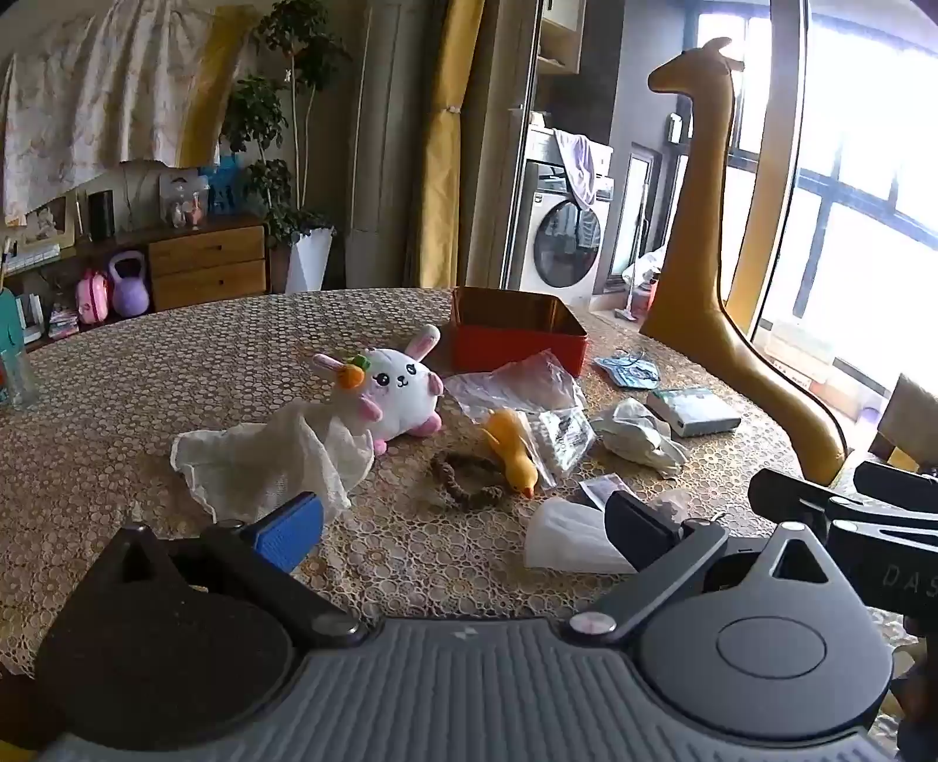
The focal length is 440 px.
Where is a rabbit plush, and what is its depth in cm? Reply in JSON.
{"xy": [386, 393], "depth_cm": 38.4}
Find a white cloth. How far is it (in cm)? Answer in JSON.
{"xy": [242, 472], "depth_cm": 35.5}
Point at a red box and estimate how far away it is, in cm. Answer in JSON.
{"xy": [535, 318], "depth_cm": 72.8}
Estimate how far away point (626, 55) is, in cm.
172.3
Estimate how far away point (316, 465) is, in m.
0.337
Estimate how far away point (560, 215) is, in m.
1.935
